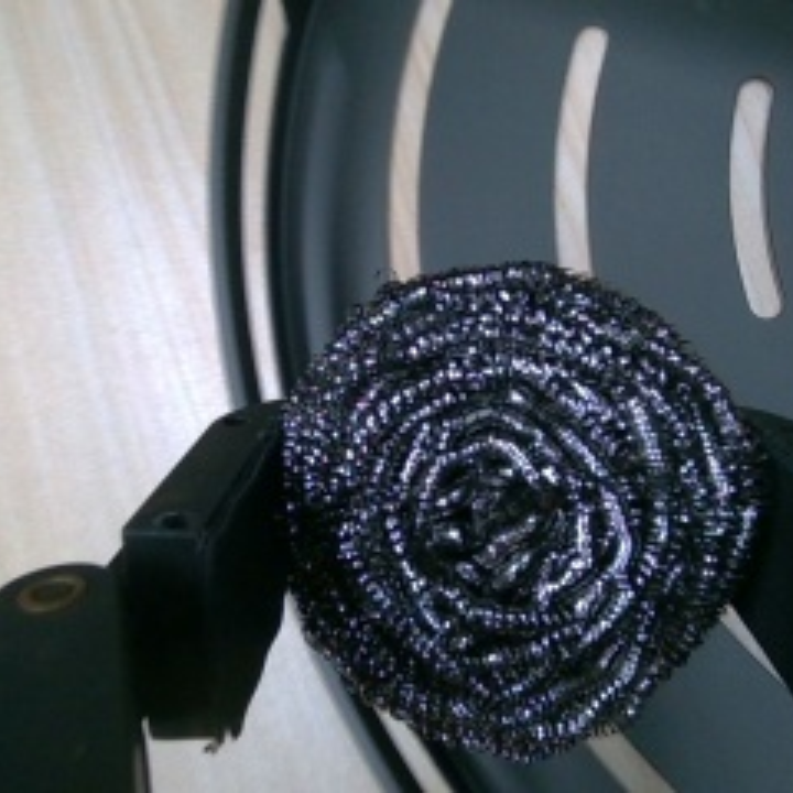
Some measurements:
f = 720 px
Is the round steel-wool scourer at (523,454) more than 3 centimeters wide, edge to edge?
yes
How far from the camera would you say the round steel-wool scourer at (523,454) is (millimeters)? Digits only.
67
